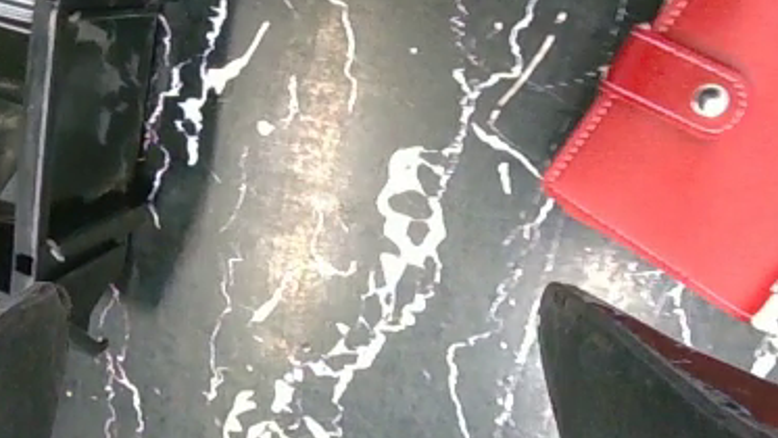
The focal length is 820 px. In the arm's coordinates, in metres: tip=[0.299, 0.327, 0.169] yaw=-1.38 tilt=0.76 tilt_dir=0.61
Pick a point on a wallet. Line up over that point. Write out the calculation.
Wallet: at (749, 111)
Spot straight below the gripper: (465, 181)
Gap right in the picture ≈ 0.087 m
Gap up in the picture ≈ 0.028 m
Picture right, in the arm's axes = (cos(yaw), sin(yaw)) = (cos(-1.38), sin(-1.38)) = (0.190, -0.982)
Picture up, in the arm's axes = (-sin(yaw), cos(yaw)) = (0.982, 0.190)
Move = gap right × picture right + gap up × picture up = 0.087 × (0.190, -0.982) + 0.028 × (0.982, 0.190) = (0.044, -0.080) m
New position = tip + move = (0.299, 0.327) + (0.044, -0.080) = (0.343, 0.247) m
Distance to move = √(0.044² + (-0.080)²) = 0.091 m
Lined up before the move (within 0.02 m)? 0.091 ≥ 0.02, so no
